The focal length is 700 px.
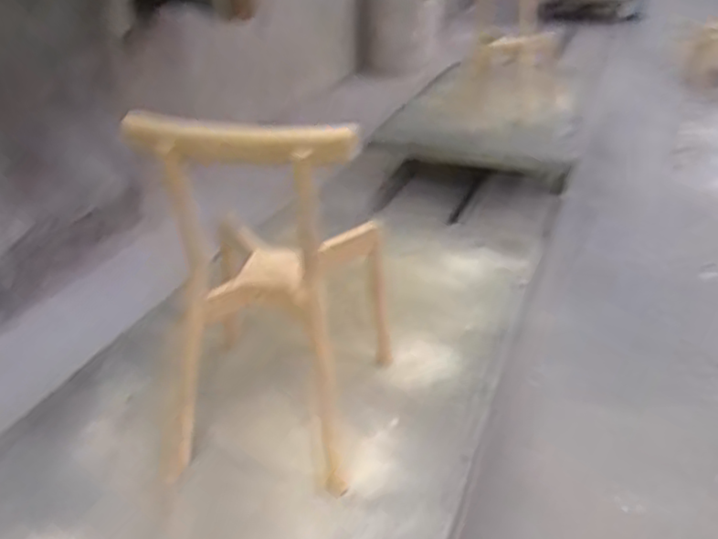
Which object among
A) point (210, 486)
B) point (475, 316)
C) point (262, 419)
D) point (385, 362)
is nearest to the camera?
point (210, 486)

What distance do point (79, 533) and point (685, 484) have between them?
1.58 meters

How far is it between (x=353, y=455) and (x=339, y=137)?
0.69m

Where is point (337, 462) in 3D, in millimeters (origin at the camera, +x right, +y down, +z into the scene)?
(-44, 399, 1444)

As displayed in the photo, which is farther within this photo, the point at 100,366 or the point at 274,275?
the point at 100,366

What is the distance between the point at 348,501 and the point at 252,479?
0.20 meters

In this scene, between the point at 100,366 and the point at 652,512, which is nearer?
the point at 100,366

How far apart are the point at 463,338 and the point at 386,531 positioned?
0.68m

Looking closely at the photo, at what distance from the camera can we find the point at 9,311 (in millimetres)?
2424

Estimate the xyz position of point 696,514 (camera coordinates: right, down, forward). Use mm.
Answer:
(892, 648, 1849)

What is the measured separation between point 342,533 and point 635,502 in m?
0.97

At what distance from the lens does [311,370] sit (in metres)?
1.59

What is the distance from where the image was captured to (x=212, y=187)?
133.6 centimetres

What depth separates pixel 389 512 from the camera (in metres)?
1.38

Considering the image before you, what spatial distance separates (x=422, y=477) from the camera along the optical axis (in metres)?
1.45

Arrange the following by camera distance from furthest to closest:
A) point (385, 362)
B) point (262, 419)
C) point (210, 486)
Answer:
point (385, 362) → point (262, 419) → point (210, 486)

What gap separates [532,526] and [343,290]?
79.5 centimetres

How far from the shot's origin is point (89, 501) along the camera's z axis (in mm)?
1417

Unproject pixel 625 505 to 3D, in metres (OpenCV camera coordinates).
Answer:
(0.710, 0.630, 1.866)

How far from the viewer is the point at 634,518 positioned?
1827 mm

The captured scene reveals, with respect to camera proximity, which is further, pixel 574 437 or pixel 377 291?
pixel 574 437

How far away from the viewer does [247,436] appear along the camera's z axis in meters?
1.51

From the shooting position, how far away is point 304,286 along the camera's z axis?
1.37 meters
